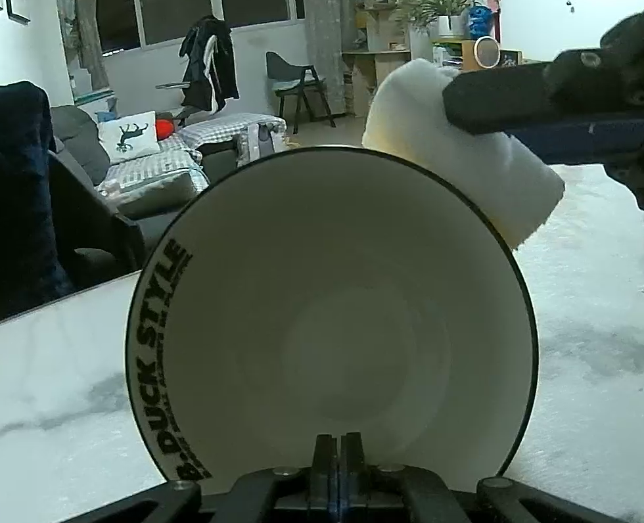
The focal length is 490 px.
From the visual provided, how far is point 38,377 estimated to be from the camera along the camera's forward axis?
249 mm

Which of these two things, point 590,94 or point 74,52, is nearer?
point 590,94

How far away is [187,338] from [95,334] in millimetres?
181

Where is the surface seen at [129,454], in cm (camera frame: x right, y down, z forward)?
(-8.5, 8.1, 18.8)

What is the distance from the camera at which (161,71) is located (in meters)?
4.042

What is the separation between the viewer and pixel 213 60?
344.5 cm

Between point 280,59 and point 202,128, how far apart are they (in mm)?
1516

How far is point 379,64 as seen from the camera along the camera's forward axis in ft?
13.608

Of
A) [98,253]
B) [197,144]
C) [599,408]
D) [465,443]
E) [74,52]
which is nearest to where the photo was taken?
[465,443]

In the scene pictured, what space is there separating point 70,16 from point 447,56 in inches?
119.51

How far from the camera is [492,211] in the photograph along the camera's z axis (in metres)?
0.124

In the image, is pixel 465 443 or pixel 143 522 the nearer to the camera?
pixel 143 522

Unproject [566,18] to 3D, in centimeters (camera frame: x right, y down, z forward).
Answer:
(141.9, -152.2, 241.2)

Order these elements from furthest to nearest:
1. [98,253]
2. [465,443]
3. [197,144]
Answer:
[197,144] → [98,253] → [465,443]

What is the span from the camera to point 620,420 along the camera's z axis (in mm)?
169

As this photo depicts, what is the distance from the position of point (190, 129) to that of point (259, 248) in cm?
332.3

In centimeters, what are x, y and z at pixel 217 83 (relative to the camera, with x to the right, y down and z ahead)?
(-80.3, -140.1, 357.3)

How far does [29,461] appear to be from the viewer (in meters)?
0.188

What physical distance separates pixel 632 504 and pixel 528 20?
3.307m

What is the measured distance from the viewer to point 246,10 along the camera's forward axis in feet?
13.848

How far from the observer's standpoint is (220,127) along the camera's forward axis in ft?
10.028

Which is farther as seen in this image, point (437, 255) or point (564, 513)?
point (437, 255)

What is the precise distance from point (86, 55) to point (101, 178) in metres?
2.325
